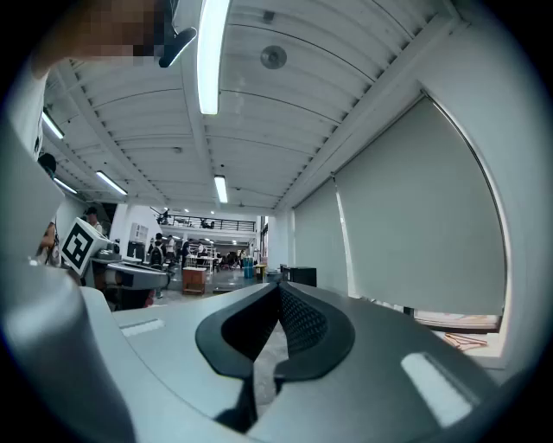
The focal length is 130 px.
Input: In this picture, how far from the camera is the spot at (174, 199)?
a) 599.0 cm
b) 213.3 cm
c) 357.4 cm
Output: c
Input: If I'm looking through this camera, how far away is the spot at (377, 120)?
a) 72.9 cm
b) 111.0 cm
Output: b
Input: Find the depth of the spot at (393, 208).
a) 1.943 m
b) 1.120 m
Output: b
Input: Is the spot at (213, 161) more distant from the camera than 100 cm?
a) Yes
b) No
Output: a
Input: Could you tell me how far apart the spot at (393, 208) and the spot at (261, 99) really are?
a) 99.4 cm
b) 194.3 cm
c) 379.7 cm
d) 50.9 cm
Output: b
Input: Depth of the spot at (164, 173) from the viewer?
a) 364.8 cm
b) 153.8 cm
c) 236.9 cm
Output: c
